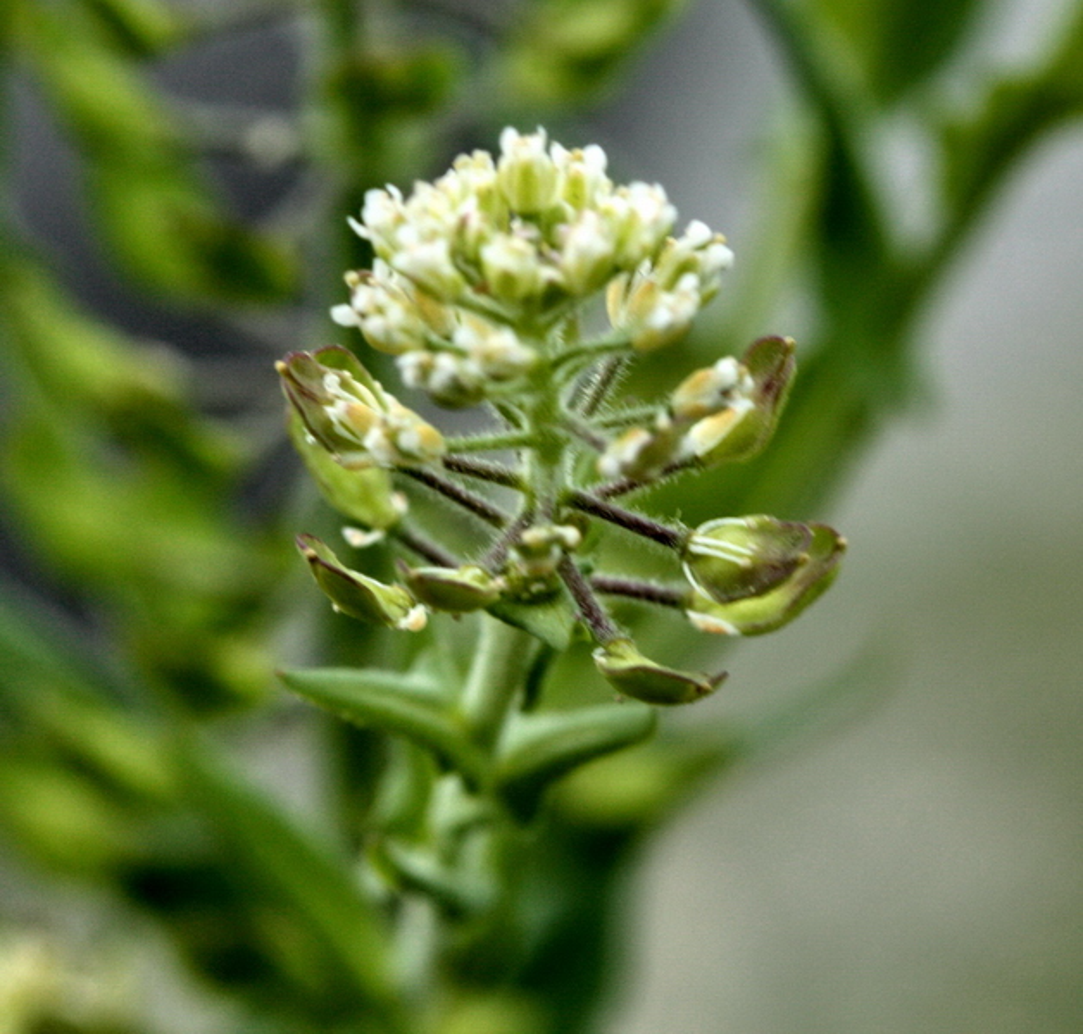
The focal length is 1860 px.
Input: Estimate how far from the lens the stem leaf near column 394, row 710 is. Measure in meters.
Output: The camera is 0.050 meters from the stem leaf near column 394, row 710.
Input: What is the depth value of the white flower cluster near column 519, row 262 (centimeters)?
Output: It's 4.5 centimeters away.
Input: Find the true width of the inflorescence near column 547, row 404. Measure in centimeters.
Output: It measures about 1.5 centimeters.
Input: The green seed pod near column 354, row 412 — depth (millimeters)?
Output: 46 millimeters from the camera.
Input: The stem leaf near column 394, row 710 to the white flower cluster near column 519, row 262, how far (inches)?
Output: Straight line: 0.5 inches.
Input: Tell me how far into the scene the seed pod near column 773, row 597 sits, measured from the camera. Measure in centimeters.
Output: Its depth is about 4.7 centimeters.
